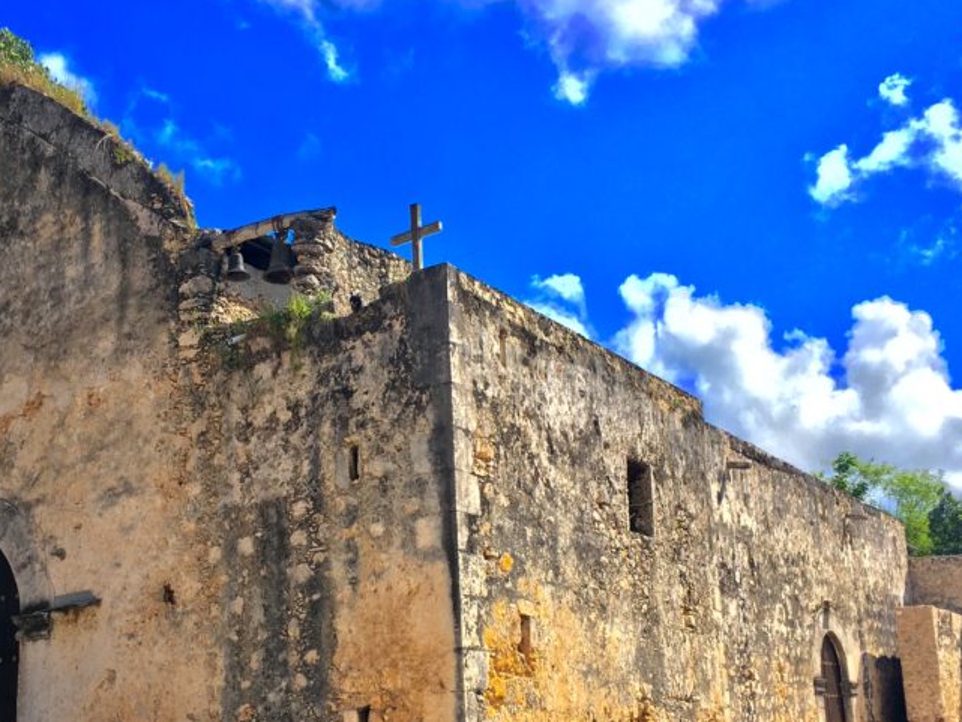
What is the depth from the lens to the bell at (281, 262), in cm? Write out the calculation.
Edges: (283, 235), (271, 283)
Actual size across the view ≈ 40.1 cm
Apparent size = √((283 - 271)² + (283 - 235)²) = 49 px
Focal length ≈ 1230 px
Distance from the camera = focal length · actual size / apparent size = 1230 · 40.1 / 49 = 1006.6 cm
